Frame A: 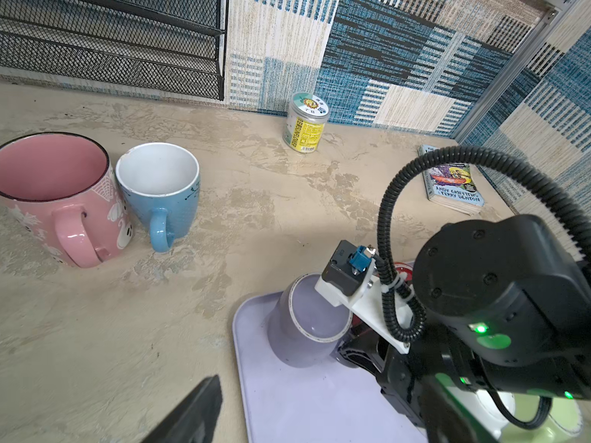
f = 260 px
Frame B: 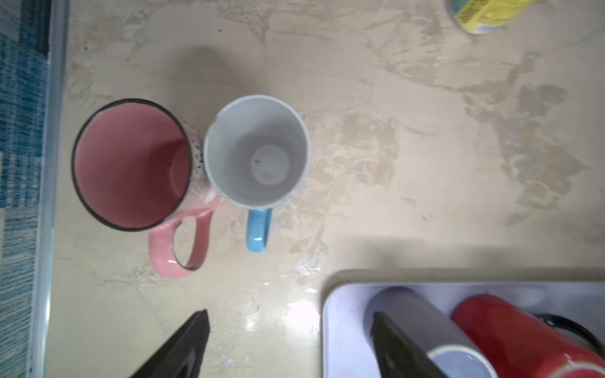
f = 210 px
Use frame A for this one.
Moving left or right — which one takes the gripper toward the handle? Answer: left
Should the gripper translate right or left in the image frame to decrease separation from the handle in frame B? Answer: left
